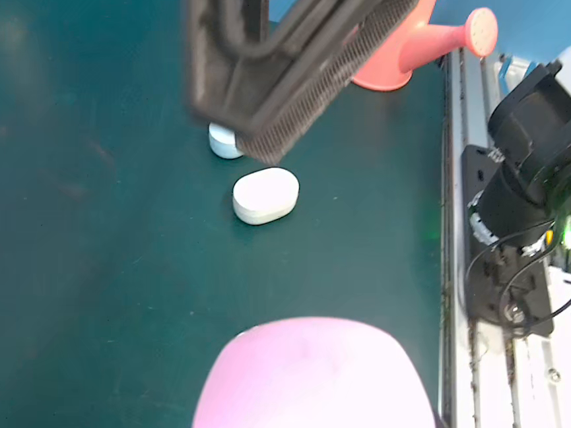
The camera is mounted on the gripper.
Give the depth of the point at (553, 423) relative to the camera. Answer in cm.
Answer: approx. 32.8 centimeters
how far away is the point at (397, 411) from the camera in this shot
Answer in cm.
Answer: approx. 6.9 centimeters
Depth estimate for the point at (503, 196), please. Answer in cm.
Answer: approx. 36.2 centimeters
The point at (121, 101) — depth (cm)?
Answer: approx. 45.4 centimeters
Give the depth of the point at (136, 30) relative to the camera. Answer in cm.
Answer: approx. 52.4 centimeters
The point at (553, 423) from the point at (121, 101), distance (cm)?
Answer: approx. 45.9 centimeters
Tell me how far into the scene the point at (338, 261) sits, measured from the camera. Answer in cm.
Answer: approx. 38.2 centimeters
